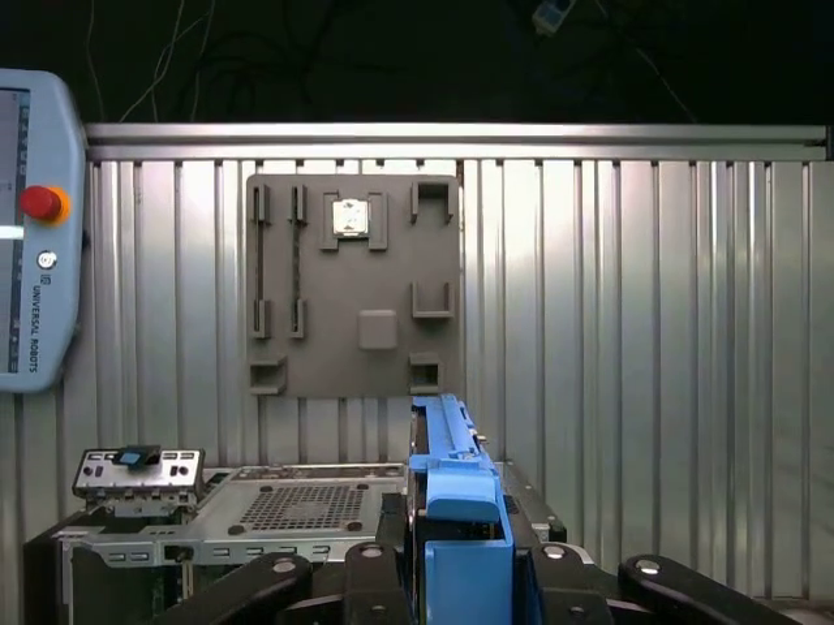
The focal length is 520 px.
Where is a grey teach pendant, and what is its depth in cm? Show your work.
Position in the image: (33, 261)
Opposite edges: (43, 72), (43, 389)
Span in the image = 389 - 72 = 317 px
Actual span ≈ 29.0 cm
Distance from the camera = focal length × actual span / span in the image = 520 × 29.0 / 317 = 47.6 cm
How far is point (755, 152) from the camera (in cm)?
52.1
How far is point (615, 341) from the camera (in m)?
0.518
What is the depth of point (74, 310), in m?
0.473
